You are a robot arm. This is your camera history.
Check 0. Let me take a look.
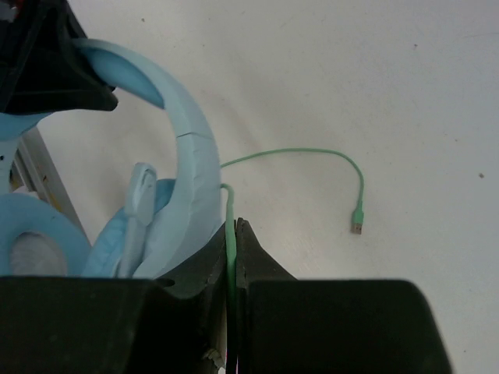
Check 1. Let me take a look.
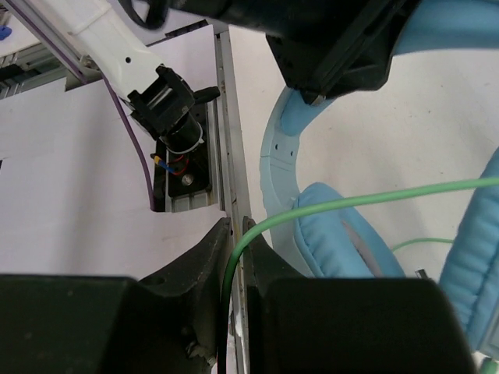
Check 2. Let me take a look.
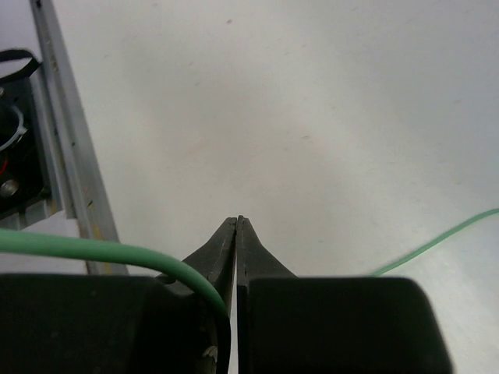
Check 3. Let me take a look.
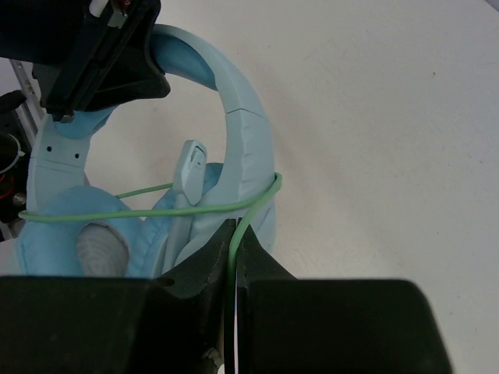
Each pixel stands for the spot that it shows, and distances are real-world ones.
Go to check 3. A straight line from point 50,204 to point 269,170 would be 13.9 cm long.
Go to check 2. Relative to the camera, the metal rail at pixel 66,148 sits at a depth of 36.3 cm.
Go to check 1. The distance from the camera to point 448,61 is 43.6 cm.
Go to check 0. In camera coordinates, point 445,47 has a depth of 43.9 cm.
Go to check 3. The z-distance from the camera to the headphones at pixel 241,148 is 16.7 cm.
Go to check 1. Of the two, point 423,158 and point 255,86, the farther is point 255,86.
